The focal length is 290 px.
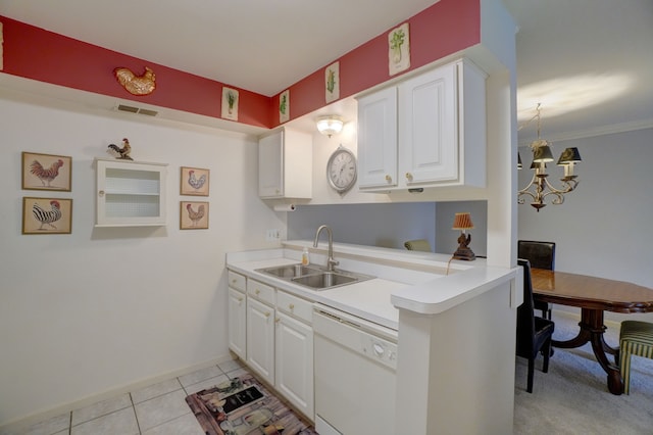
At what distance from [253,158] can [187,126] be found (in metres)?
0.64

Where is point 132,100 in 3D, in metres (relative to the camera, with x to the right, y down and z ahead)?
(-1.36, -0.81, 2.05)

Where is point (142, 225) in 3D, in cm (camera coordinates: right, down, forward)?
(-137, 6, 219)

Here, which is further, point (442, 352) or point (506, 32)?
point (506, 32)

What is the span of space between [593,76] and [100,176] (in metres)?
3.76

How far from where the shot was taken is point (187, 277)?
253cm

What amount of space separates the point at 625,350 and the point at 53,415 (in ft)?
13.7

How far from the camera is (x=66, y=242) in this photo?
6.66 feet

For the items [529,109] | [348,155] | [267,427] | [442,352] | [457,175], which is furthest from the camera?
[529,109]

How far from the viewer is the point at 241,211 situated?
111 inches

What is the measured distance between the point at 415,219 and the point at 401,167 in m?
3.53

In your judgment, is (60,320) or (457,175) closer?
(457,175)

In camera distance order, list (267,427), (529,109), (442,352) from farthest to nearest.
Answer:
(529,109)
(267,427)
(442,352)

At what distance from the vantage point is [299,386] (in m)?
1.83

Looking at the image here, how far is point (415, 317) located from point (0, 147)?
2586 mm

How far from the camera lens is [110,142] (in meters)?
2.18

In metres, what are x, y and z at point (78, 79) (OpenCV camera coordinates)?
(-1.57, -0.88, 1.86)

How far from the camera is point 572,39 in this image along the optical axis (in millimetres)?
1829

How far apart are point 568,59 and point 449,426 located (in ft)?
8.07

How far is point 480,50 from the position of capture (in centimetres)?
141

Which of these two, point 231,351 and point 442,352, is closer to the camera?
point 442,352

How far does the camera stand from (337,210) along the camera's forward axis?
3500 mm

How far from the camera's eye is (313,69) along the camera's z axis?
2.23 metres
